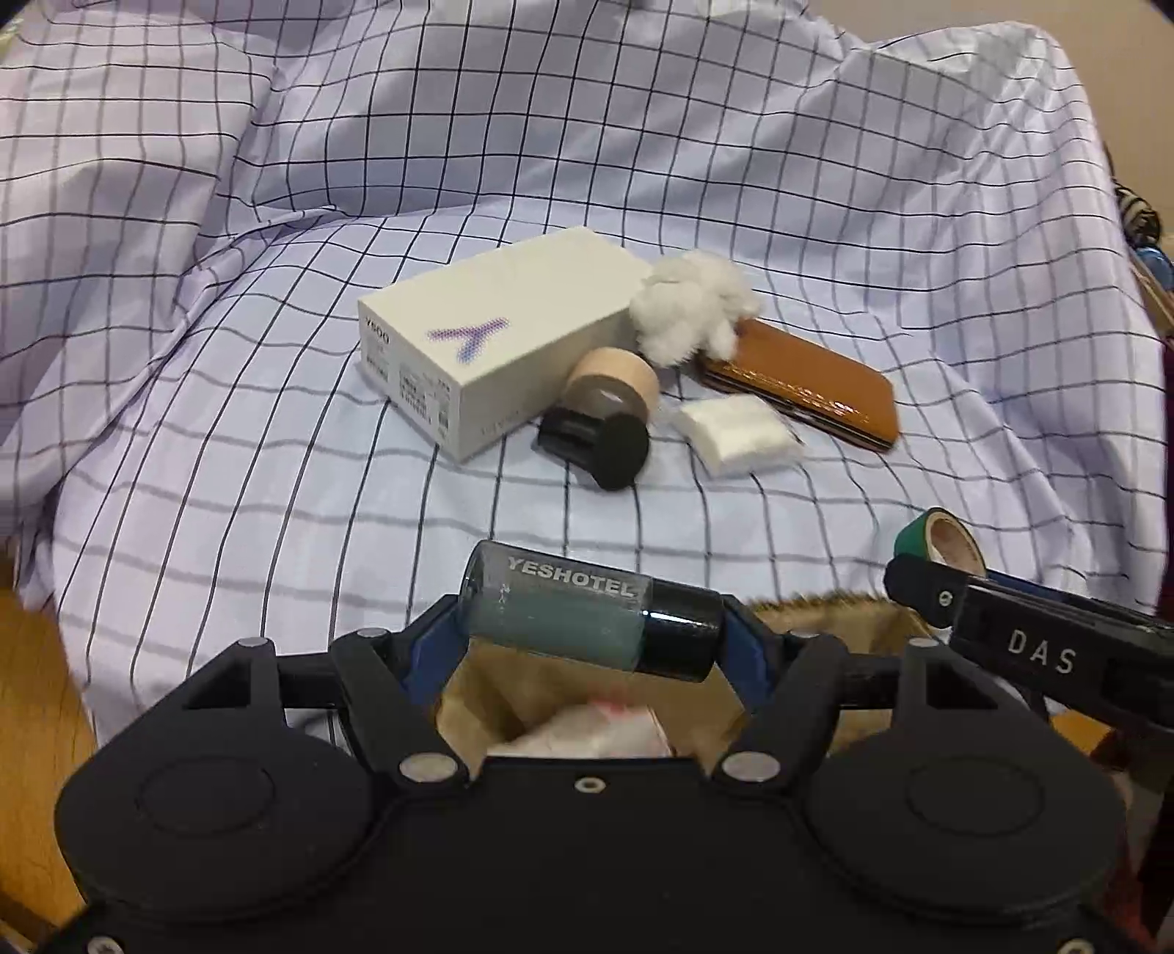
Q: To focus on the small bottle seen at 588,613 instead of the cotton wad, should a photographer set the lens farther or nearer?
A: Nearer
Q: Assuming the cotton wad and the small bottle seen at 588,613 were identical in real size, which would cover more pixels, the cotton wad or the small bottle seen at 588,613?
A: The small bottle
